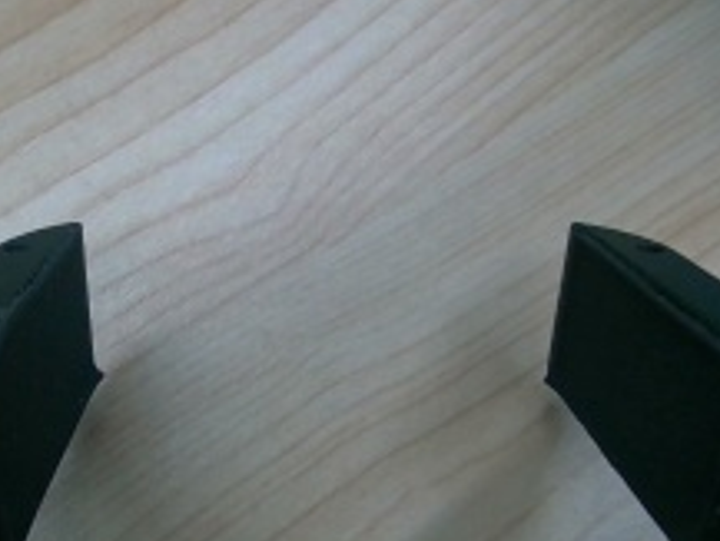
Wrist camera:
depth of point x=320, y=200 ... 0.121 m.
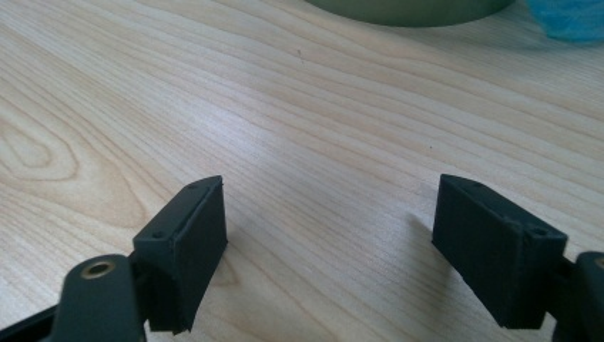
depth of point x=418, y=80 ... 0.145 m.
